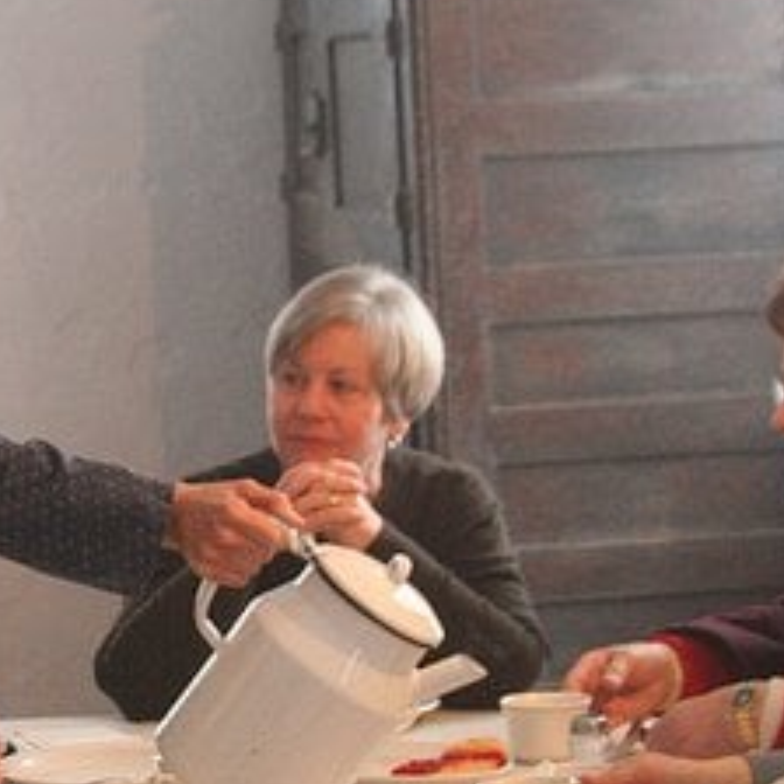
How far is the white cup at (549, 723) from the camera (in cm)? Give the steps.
Opposite edges: (499, 708), (588, 708)
True span ≈ 8.0 cm
Apparent span = 588 − 499 = 89 px
Focal length ≈ 3190 px
Distance = focal length × true span / apparent span = 3190 × 8.0 / 89 = 286.7 cm
